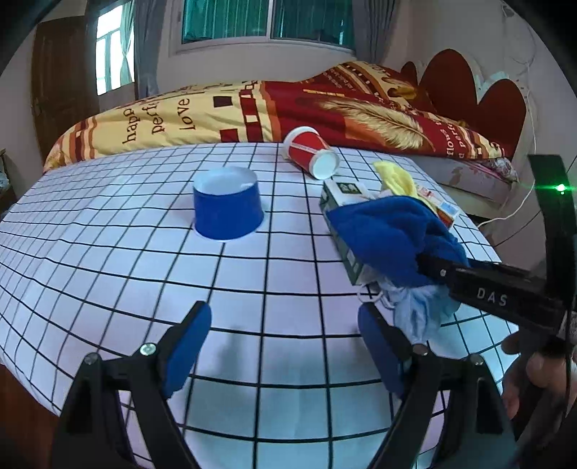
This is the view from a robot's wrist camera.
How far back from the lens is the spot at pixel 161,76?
About 1306 millimetres from the camera.
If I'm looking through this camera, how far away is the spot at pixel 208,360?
Estimated at 133 millimetres.
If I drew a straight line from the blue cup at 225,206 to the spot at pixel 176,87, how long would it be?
roughly 2022 millimetres
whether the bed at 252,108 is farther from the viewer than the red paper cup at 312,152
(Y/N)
Y
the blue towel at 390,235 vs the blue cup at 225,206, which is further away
The blue cup, by depth.
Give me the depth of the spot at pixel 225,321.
Approximately 157 millimetres.
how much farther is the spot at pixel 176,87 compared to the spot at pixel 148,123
About 971 millimetres.
